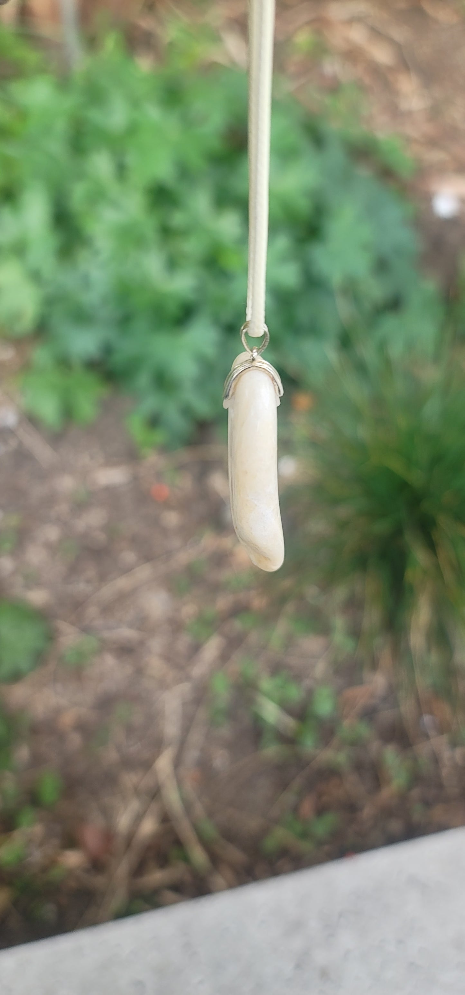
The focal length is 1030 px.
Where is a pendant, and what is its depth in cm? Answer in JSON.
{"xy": [255, 457], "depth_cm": 19.2}
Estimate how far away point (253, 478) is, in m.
0.192
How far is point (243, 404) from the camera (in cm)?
19.2
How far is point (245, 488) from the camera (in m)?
0.193
